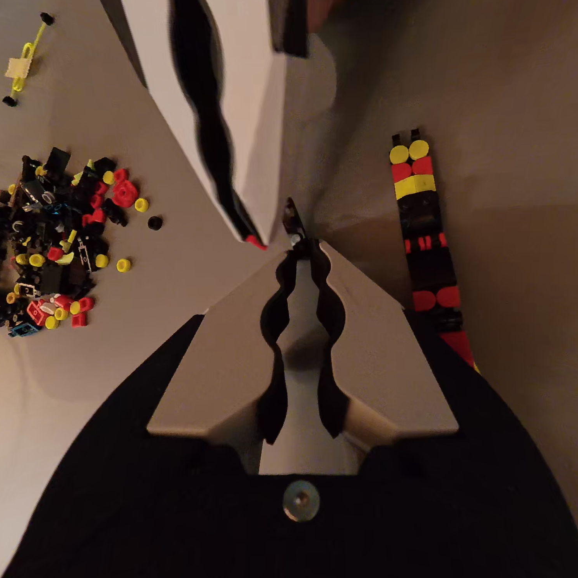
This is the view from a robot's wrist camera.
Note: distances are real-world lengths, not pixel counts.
### Between the spot at 506,291 and the spot at 459,267, how far is it?
0.020 meters

### Checking: how far is the spot at 459,267 from my camera right now?
[A] 0.674 meters [B] 0.386 meters [C] 0.127 meters [D] 0.222 meters
[C]

### how far away is the spot at 440,370 from the camera in this shot
[A] 0.030 meters [B] 0.076 meters [C] 0.048 meters
[B]

### Camera distance of the spot at 398,289?
[A] 0.135 meters [B] 0.096 meters
[A]

### what is the distance from camera to the spot at 99,292 minus the distance to the spot at 200,80
[A] 0.059 meters [B] 0.083 meters [C] 0.118 meters [D] 0.168 meters
[B]

